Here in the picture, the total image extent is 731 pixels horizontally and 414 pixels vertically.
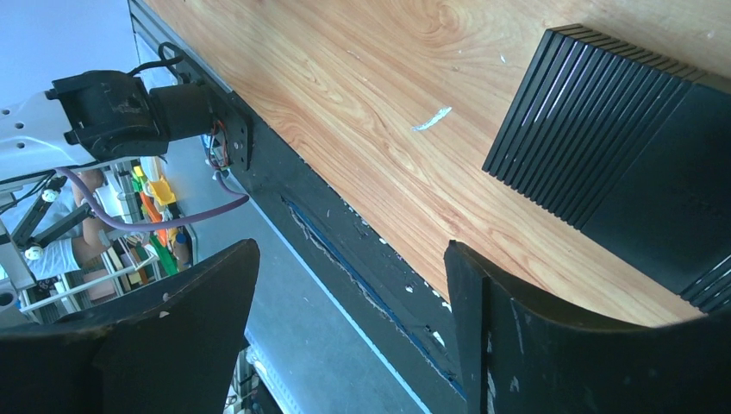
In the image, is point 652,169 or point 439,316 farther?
point 439,316

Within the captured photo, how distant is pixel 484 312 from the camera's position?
9.7 cm

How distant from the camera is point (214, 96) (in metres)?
0.44

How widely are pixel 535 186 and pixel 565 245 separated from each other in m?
0.05

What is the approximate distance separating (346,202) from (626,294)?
20.8 cm

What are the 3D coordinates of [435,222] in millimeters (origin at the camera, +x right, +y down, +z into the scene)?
(50, 12, 249)

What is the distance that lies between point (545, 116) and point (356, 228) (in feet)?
0.66

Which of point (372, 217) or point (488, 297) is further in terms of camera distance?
point (372, 217)

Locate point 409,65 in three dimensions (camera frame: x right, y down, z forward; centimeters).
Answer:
(2.9, -8.4, 22.2)

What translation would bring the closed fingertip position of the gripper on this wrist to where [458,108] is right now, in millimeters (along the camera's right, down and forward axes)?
(60, -72, 58)

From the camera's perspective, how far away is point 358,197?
1.001ft

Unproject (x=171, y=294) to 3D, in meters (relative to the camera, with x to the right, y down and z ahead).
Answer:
(-0.046, 0.022, 0.089)

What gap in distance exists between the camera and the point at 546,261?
19.7cm

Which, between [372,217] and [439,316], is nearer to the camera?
[439,316]

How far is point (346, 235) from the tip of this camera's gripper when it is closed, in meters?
0.19

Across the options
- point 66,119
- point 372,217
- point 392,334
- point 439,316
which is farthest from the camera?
point 66,119

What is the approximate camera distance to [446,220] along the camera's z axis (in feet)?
0.79

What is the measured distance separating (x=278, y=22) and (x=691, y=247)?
12.12 inches

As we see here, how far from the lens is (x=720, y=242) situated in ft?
0.39

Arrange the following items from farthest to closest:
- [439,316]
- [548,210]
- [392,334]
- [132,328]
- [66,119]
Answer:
[66,119], [392,334], [439,316], [548,210], [132,328]

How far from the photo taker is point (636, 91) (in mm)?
123

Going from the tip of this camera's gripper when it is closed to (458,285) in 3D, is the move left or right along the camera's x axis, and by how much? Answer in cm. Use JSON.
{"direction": "right", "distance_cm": 3.8}

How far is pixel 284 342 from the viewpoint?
1.845 feet

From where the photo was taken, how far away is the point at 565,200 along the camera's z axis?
0.497 ft

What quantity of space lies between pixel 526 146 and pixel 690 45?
62mm

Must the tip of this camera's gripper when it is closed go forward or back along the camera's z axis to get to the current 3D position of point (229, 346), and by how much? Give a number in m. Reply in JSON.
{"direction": "back", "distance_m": 0.032}

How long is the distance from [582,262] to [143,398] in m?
0.19
